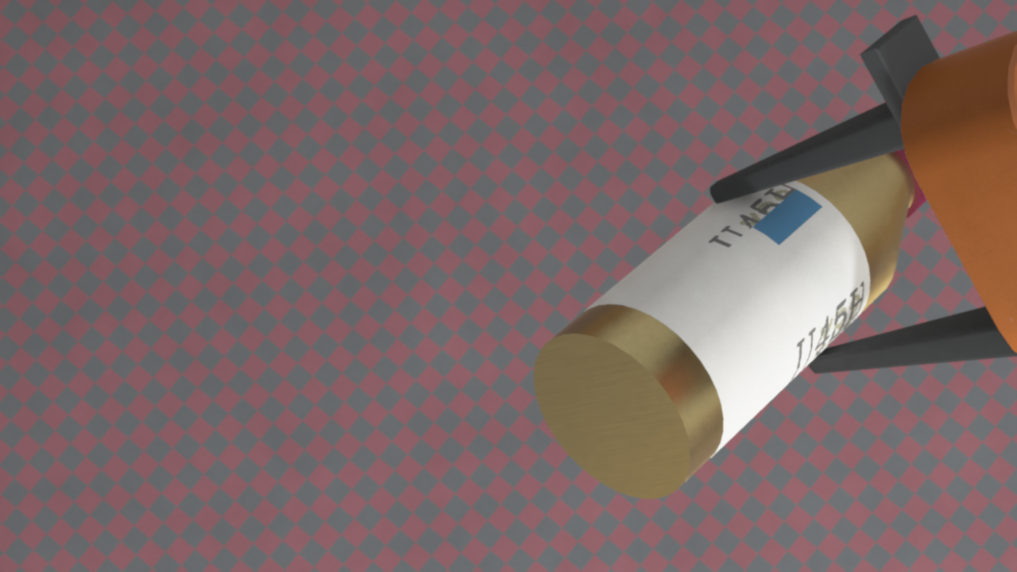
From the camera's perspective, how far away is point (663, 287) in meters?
0.55

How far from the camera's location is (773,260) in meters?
0.56

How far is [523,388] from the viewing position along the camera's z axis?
911mm

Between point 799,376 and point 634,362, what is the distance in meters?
0.39

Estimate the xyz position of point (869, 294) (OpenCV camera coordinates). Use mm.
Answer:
(102, 2, 592)

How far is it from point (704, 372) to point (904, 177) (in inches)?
4.54

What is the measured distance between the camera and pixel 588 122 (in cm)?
92.8

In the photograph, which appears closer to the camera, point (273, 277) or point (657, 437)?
point (657, 437)

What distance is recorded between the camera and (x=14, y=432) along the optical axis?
913 mm

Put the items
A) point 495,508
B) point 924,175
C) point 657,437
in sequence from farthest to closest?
point 495,508, point 657,437, point 924,175

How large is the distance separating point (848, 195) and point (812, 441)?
33.3 centimetres

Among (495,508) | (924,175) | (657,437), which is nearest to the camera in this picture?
(924,175)

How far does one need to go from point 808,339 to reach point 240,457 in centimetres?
39.7

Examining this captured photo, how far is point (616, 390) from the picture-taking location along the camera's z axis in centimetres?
54.3

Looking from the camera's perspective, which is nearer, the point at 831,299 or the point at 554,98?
the point at 831,299

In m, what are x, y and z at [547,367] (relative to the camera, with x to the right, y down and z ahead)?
(0.010, 0.022, 0.557)

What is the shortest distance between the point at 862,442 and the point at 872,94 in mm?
154

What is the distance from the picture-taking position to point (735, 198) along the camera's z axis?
58.1 centimetres

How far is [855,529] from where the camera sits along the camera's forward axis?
0.90m

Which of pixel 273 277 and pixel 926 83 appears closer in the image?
pixel 926 83

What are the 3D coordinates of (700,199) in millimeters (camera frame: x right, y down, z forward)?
(84, -38, 921)

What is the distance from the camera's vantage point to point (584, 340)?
0.54m

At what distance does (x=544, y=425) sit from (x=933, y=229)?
7.48 inches
